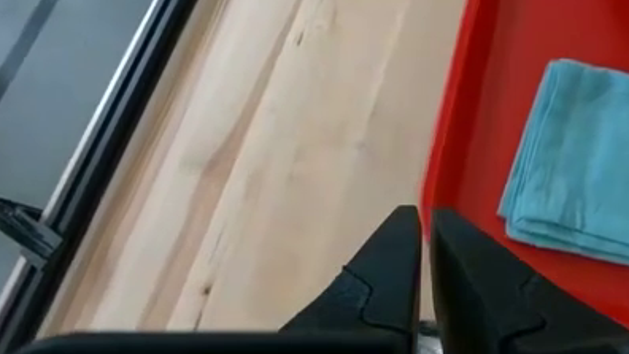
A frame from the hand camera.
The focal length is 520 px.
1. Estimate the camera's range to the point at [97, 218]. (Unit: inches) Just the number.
16.2
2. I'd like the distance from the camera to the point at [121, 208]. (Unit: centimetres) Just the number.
40.9
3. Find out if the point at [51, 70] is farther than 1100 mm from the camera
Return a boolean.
True
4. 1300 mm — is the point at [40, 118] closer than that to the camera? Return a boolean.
False
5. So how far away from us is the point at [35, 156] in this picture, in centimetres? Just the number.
162.0
